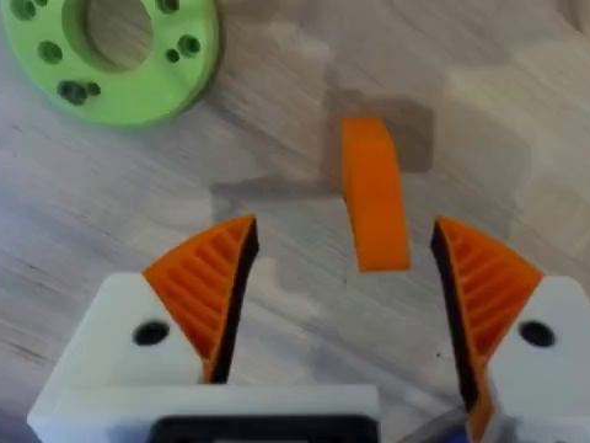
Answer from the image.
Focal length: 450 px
### Which one is closer to the lens, the surface at (11, 228) or the surface at (129, 75), in this image? Tell me briefly.
Looks like the surface at (129, 75).

### Range to the surface at (478, 26)? Answer in inches. Tell me briefly.
Depth: 8.3 in.

### Depth to the surface at (325, 65), please. Answer in inches. Tell me briefly.
Around 8.7 in.

### How far does the surface at (224, 193) lie from the point of view of this shot? Answer in inches. Tell me briefly.
Roughly 9.9 in from the viewpoint.

### Estimate, in the real 3D scene, the distance from the surface at (325, 65) to the surface at (370, 371). Answer in inches. Answer in a sentence.
My estimate is 7.8 in.

### the depth at the surface at (342, 33)? Answer in inches. Tell me briefly.
Roughly 8.5 in.

